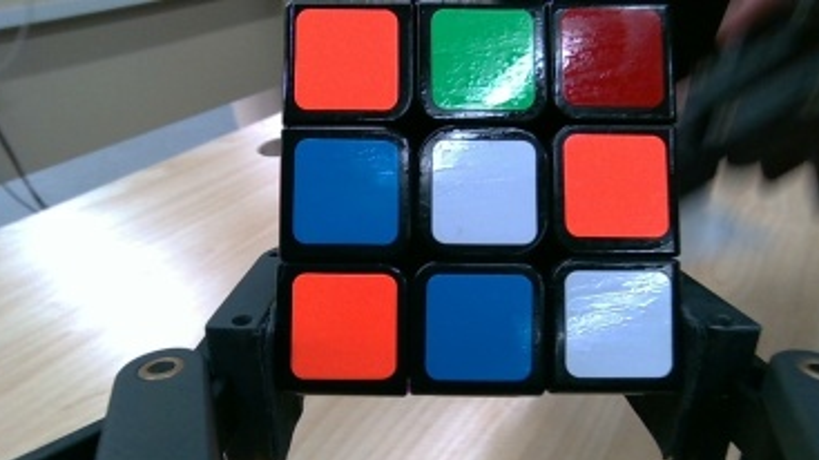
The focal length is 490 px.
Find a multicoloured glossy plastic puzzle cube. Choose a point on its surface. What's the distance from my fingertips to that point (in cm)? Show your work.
Where the fingertips would meet: pixel (448, 276), depth ~ 11.2 cm
Multicoloured glossy plastic puzzle cube: pixel (480, 275), depth ~ 7.7 cm
Forward = object depth - fingertip depth = 7.7 - 11.2 = -3.5 cm
Right of the fingertips ~ 0.2 cm
Down from the fingertips ~ -0.1 cm
Distance = sqrt(forward**2 + right**2 + down**2) = sqrt((-3.5)**2 + 0.2**2 + (-0.1)**2) = 3.5 cm
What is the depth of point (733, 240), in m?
0.300
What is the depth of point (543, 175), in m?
0.077
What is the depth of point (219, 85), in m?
1.643
